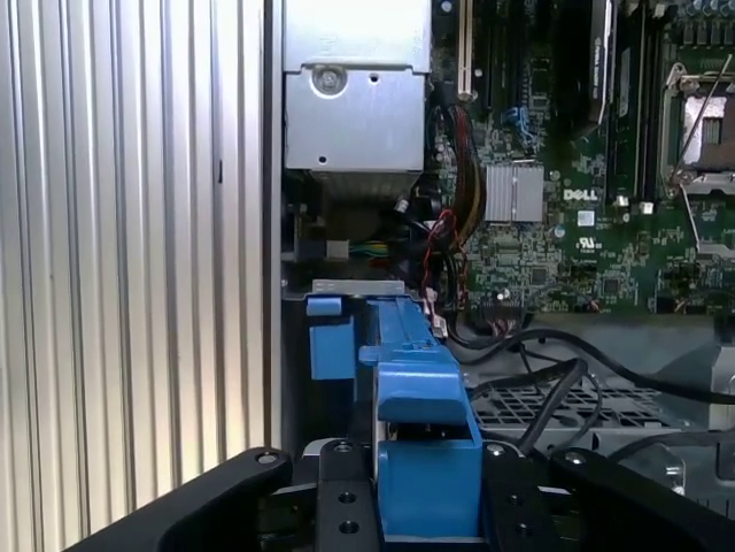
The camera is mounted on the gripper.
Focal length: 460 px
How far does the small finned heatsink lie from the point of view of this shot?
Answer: 0.350 m.
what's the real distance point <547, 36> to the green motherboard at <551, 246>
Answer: 0.162 m.
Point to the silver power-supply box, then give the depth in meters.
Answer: <355, 108>, 0.203 m
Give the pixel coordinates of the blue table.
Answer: Can't see any blue table.
